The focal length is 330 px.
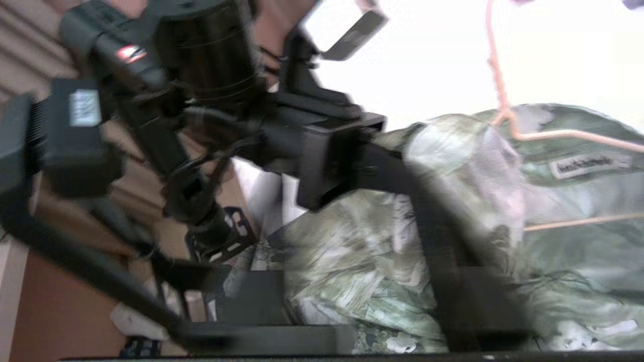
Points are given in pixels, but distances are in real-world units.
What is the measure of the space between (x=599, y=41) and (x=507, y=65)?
0.504ft

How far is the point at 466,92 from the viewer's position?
700mm

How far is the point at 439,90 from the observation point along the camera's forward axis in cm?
73.8

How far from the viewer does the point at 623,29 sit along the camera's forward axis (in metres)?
0.595

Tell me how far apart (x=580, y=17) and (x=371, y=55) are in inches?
18.29

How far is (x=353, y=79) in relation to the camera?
89.3 centimetres

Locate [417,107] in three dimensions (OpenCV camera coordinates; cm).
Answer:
(21.7, -17.3, 74.6)

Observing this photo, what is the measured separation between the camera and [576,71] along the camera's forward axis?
0.605 meters

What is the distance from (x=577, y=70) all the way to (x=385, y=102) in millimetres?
381

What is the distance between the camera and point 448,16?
32.39 inches

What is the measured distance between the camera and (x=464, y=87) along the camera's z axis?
27.93 inches

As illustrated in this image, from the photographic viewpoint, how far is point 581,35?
62.9cm

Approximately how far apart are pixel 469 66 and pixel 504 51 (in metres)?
0.076

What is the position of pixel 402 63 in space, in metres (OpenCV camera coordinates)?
(0.204, -0.310, 0.834)
